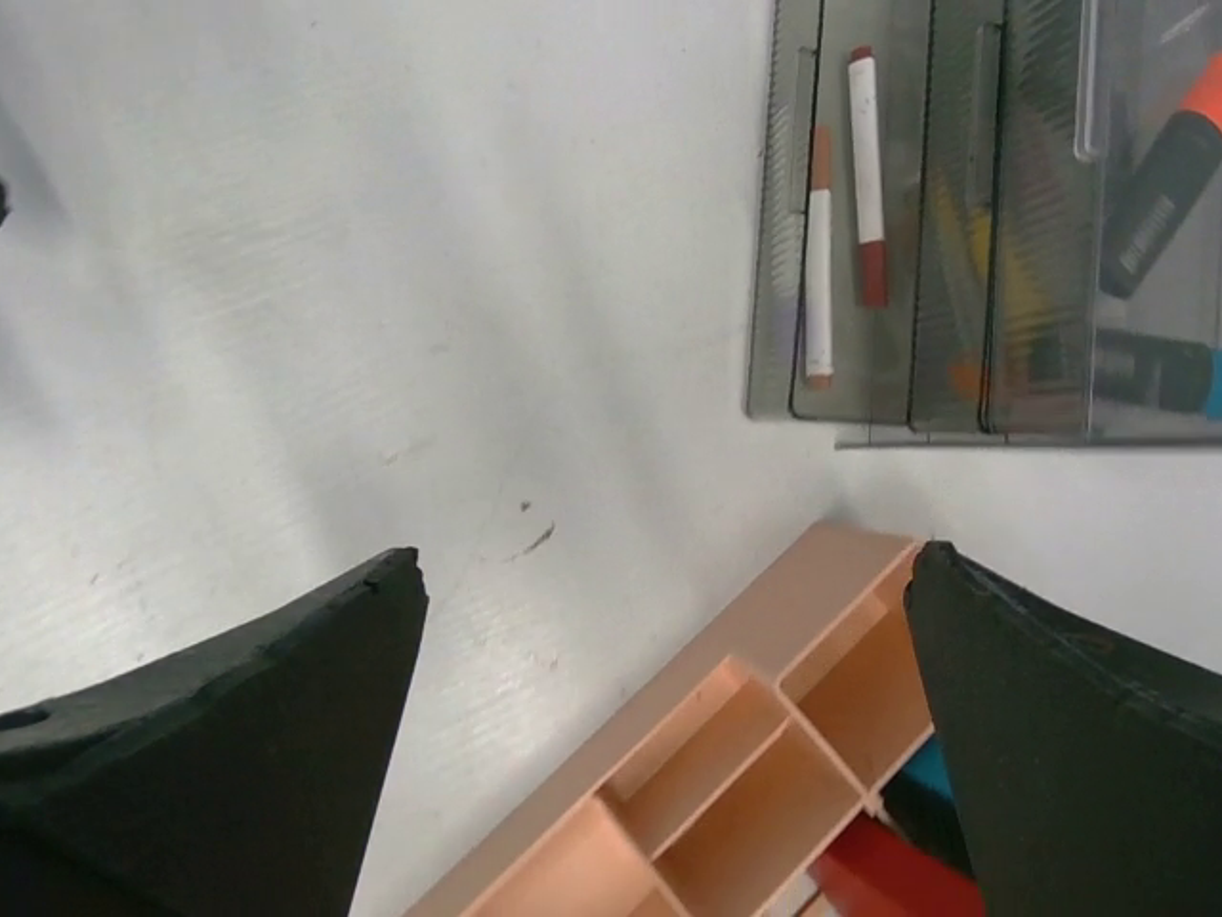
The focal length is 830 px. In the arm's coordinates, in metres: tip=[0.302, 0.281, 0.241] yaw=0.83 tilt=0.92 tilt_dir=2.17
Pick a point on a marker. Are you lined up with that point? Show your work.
Marker: pixel (1169, 180)
Where the gripper would land if lowered vertically: (529, 507)
Offset right in the image ≈ 0.228 m
Offset up in the image ≈ 0.126 m
Image right, in the arm's axes = (cos(yaw), sin(yaw)) = (cos(0.83), sin(0.83)) = (0.675, 0.738)
Image up, in the arm's axes = (-sin(yaw), cos(yaw)) = (-0.738, 0.675)
Move = offset right × image right + offset up × image up = 0.228 × (0.675, 0.738) + 0.126 × (-0.738, 0.675) = (0.061, 0.253) m
Target = tip + move = (0.302, 0.281) + (0.061, 0.253) = (0.363, 0.534) m
Distance to move = √(0.061² + 0.253²) = 0.260 m
Lined up (within 0.02 m)? 0.260 ≥ 0.02, so no
